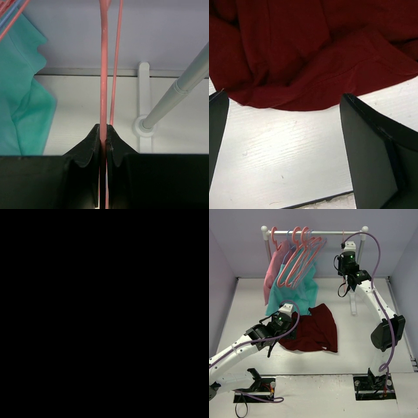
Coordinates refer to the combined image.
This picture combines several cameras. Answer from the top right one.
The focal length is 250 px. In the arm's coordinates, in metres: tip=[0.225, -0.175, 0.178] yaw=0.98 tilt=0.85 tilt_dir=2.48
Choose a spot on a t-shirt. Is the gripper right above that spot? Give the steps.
T-shirt: pixel (346, 6)
Spot straight below the gripper: (278, 80)
Gap right in the picture ~ 0.075 m
Gap up in the picture ~ 0.080 m
Picture right, in the arm's axes = (cos(yaw), sin(yaw)) = (cos(0.98), sin(0.98)) = (0.557, 0.830)
Picture up, in the arm's axes = (-sin(yaw), cos(yaw)) = (-0.830, 0.557)
Move = gap right * picture right + gap up * picture up = 0.075 * (0.557, 0.830) + 0.080 * (-0.830, 0.557) = (-0.025, 0.107) m
New position = tip + move = (0.225, -0.175) + (-0.025, 0.107) = (0.200, -0.068) m
Distance to move = sqrt((-0.025)**2 + 0.107**2) = 0.110 m
Lined up (within 0.02 m)? 0.110 >= 0.02, so no
